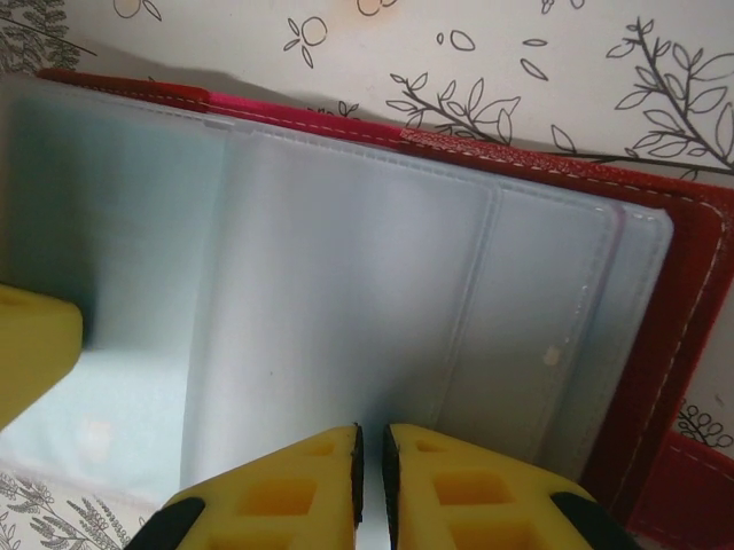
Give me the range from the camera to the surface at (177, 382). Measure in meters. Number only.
0.107
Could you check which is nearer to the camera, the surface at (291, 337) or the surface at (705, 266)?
surface at (705, 266)
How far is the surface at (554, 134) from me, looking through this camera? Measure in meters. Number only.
0.078
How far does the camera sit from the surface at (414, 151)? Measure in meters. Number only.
0.083
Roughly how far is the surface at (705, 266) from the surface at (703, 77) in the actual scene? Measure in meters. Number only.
0.030
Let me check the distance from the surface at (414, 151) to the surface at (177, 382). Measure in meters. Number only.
0.077
